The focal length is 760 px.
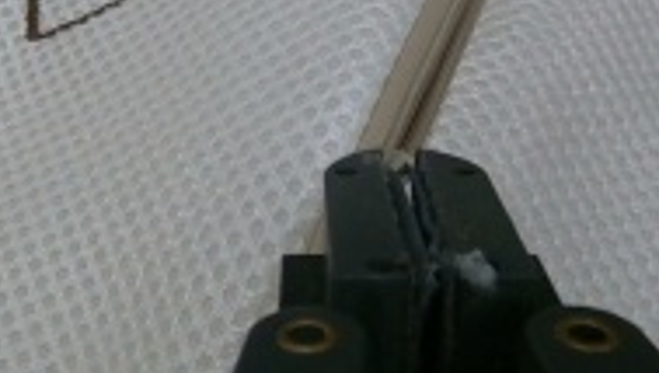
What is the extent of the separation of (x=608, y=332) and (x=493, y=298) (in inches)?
0.45

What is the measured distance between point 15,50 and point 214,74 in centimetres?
4.5

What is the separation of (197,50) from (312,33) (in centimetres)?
2.6

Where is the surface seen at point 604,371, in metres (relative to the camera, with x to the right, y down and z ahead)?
(0.024, 0.016, 0.065)

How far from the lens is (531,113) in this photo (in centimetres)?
16.5

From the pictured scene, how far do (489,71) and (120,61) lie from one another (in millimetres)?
83

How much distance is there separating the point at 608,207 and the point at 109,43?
0.115 metres

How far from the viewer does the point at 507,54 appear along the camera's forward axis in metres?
0.171

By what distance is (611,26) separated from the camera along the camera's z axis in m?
0.181

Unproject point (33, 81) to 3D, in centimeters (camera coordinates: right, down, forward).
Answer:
(-6.5, -2.3, 16.5)

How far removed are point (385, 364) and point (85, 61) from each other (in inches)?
4.57

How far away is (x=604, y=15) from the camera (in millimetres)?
182

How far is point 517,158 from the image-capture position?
160 mm

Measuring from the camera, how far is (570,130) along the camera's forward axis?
0.165m

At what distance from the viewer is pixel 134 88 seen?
6.50 inches

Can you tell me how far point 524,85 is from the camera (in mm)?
168

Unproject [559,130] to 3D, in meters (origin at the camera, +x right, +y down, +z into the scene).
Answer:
(0.050, -0.012, 0.164)

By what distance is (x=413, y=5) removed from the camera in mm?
178
